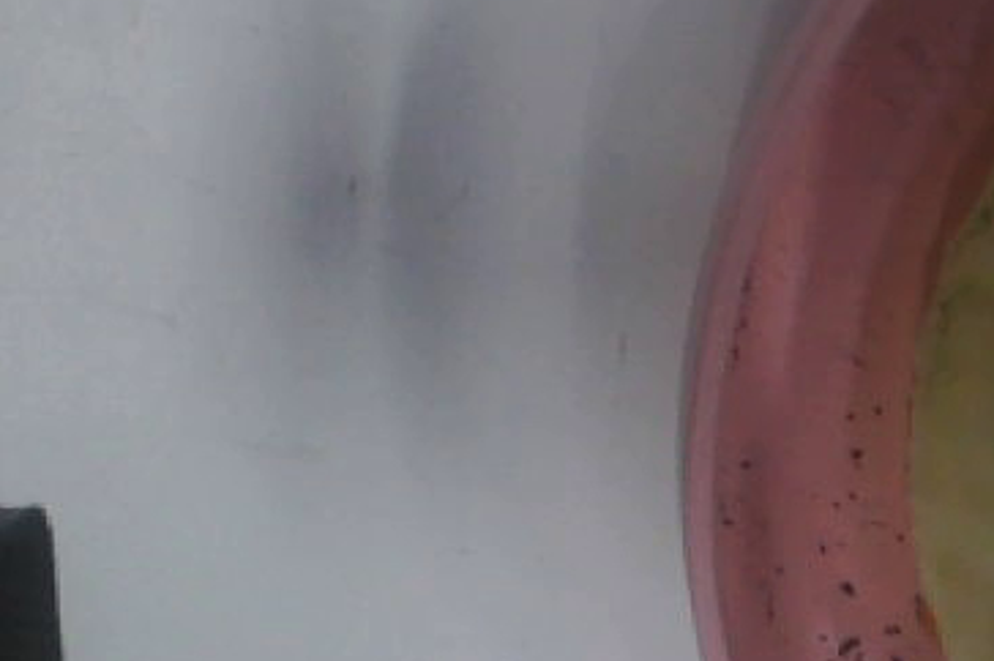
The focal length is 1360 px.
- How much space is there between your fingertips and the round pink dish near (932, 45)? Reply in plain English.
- 94 millimeters away.
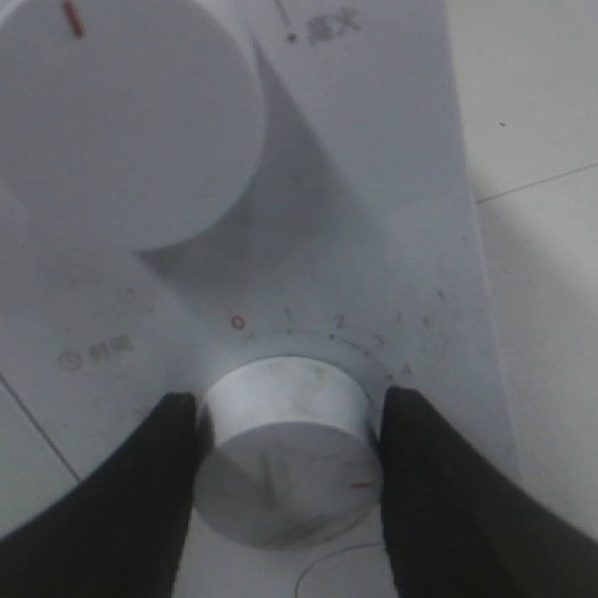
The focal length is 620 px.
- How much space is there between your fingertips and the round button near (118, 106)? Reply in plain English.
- 70 millimeters away.
